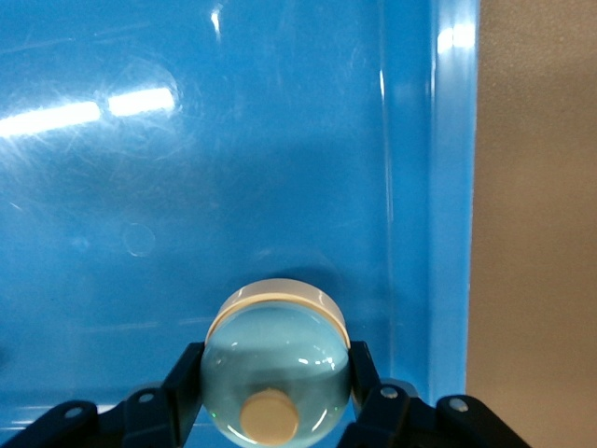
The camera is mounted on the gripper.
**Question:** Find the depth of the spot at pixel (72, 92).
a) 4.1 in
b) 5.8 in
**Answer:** b)

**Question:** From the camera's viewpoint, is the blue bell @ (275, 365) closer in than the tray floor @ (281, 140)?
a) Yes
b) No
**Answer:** a)

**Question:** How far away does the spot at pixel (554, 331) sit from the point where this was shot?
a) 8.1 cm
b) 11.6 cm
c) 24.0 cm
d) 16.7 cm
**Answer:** d)

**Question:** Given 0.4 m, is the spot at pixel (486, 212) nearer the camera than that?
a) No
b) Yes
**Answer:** b)

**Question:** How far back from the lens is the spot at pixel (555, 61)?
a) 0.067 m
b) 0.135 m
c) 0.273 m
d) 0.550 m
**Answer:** b)

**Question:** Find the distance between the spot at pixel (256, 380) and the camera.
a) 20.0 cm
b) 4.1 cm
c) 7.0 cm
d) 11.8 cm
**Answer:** d)

